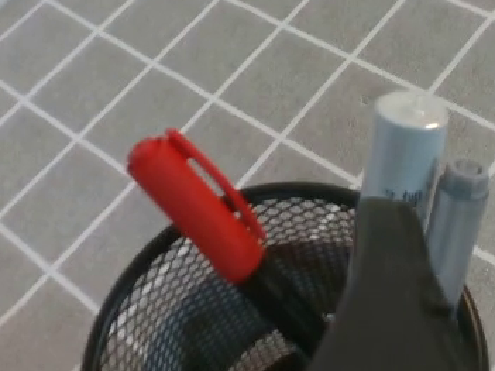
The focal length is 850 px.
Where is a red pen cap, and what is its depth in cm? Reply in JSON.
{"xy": [169, 160], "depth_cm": 19.4}
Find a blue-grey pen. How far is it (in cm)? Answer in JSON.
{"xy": [411, 117], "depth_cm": 16.7}
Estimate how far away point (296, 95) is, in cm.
36.2
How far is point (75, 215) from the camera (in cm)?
34.8
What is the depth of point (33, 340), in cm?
31.7
